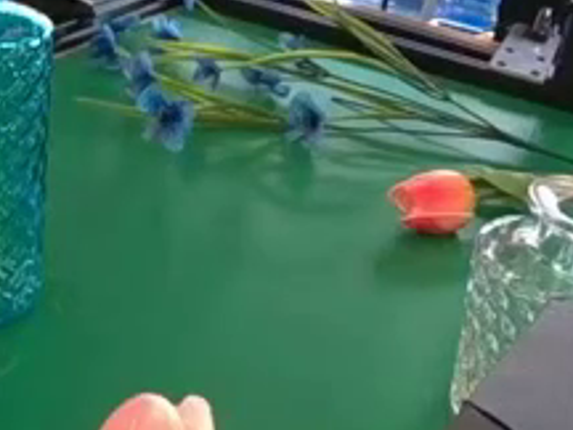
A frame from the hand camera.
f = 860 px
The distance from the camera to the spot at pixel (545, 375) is 7.7 centimetres.
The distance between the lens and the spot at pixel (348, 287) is 43.5 centimetres.
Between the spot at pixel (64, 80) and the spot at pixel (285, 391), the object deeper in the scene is the spot at pixel (64, 80).
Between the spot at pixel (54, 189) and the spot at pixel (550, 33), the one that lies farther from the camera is the spot at pixel (550, 33).
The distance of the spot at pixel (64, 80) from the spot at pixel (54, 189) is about 15.5 centimetres.
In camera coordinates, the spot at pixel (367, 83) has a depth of 71.4 centimetres.
